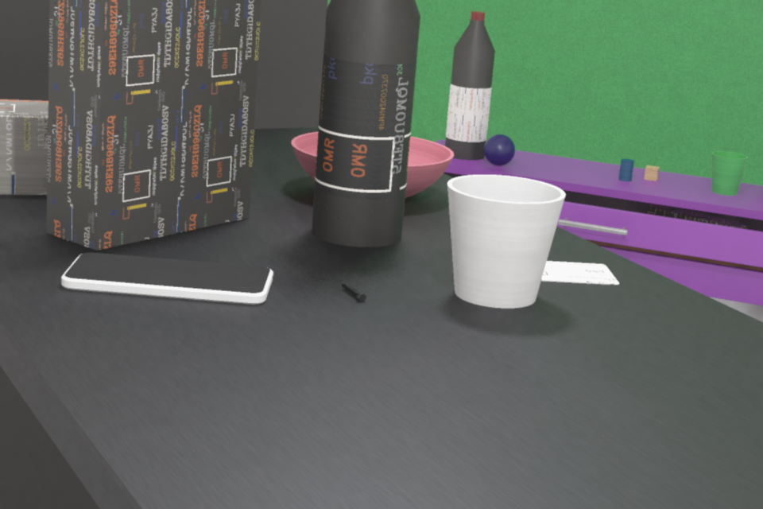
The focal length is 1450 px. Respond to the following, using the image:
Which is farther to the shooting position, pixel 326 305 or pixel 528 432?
pixel 326 305

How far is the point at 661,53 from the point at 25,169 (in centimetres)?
342.0

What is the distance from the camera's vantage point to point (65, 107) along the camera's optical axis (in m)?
1.106

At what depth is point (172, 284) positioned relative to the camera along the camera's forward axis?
3.346 ft

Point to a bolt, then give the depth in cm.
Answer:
[354, 292], 104.9 cm

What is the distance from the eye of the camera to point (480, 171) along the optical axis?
9.922 ft

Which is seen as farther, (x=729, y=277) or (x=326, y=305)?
(x=729, y=277)

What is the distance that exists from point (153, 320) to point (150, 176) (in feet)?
0.659

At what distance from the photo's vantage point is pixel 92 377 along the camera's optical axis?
0.862 meters

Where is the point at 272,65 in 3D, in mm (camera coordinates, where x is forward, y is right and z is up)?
(1698, -128, 221)

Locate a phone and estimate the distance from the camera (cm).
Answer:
(168, 278), 103.2 cm

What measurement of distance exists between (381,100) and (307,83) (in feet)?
1.931

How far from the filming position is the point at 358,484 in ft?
2.453

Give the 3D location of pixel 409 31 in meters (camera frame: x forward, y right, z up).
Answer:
(1.147, 0.022, 0.177)

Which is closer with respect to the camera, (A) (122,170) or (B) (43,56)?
(A) (122,170)

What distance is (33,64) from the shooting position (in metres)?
1.567

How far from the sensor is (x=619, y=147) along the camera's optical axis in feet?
14.862

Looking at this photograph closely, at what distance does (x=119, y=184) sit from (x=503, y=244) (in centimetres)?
30.3

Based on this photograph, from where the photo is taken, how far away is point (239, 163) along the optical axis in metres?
1.214
